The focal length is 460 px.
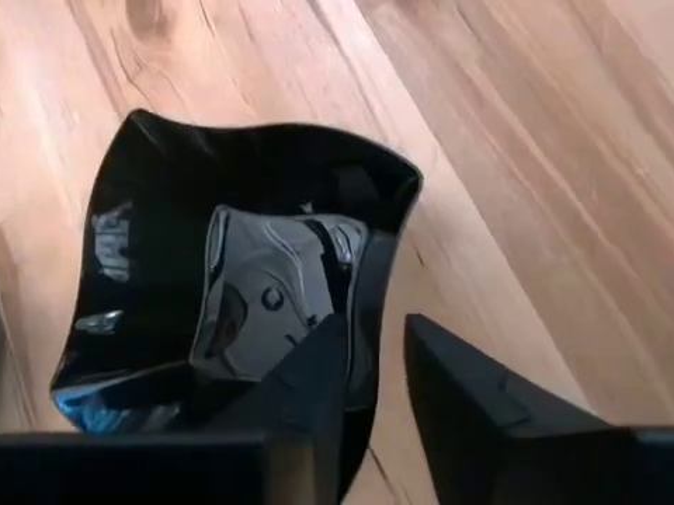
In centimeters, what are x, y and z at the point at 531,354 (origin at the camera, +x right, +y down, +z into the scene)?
(5.0, 2.6, 11.6)

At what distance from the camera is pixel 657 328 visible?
0.354 feet

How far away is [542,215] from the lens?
0.119 meters

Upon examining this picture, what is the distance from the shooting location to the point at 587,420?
0.059 m

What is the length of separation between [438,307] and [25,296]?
0.160 m

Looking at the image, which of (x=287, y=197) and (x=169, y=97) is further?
(x=169, y=97)

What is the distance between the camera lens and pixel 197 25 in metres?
0.162

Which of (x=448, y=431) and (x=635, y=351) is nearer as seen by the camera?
(x=448, y=431)

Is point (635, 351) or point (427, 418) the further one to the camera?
point (635, 351)

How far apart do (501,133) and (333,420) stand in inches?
3.55

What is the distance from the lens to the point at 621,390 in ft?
0.358

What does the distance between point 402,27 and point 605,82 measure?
58 millimetres

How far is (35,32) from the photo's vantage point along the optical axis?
19.0cm

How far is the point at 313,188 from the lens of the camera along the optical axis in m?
0.107

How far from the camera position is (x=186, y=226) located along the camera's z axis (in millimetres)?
119

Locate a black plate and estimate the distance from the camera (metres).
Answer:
(236, 286), 0.118 metres

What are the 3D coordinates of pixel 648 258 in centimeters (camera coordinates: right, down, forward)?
(7.5, 0.2, 11.0)

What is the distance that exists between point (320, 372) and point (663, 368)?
8.7 centimetres
